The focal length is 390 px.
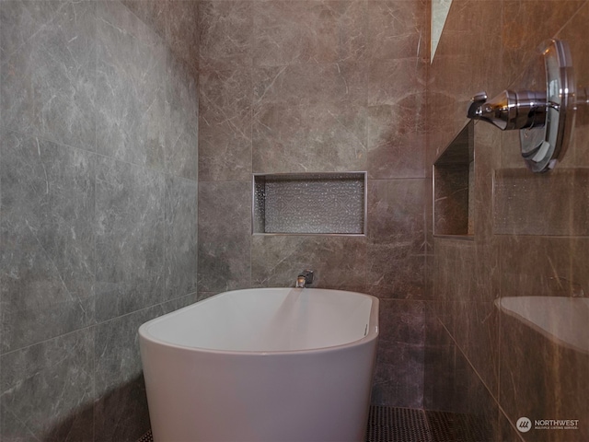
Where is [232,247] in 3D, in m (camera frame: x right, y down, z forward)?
(-0.37, 0.16, 2.33)

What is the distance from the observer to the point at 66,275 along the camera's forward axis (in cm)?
134

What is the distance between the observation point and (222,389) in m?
0.94

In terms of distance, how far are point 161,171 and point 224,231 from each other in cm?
56

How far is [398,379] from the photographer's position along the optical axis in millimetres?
2160

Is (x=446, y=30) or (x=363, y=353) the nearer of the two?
(x=363, y=353)

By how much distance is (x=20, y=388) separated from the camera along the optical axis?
116cm

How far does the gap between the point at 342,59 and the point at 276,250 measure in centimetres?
115

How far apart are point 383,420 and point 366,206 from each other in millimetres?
1116

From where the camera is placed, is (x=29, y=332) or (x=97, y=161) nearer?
(x=29, y=332)

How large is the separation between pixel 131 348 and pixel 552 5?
179 centimetres

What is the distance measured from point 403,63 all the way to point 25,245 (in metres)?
1.97

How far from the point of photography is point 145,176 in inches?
70.9

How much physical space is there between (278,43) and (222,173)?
83cm

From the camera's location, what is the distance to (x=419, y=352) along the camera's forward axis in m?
2.15

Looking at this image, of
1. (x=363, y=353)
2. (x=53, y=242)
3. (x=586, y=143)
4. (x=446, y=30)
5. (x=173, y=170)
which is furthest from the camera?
(x=173, y=170)

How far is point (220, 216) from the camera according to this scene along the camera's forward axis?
2352 mm

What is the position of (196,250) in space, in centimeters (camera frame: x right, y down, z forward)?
(-59, 17, 235)

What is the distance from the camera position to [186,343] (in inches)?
57.9

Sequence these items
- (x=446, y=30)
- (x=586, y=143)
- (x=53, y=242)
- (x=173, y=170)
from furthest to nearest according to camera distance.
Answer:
(x=173, y=170), (x=446, y=30), (x=53, y=242), (x=586, y=143)

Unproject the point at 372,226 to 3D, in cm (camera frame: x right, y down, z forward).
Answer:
(44, 3, 220)

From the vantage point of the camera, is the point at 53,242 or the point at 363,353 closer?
the point at 363,353

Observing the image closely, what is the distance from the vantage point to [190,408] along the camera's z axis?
37.8 inches
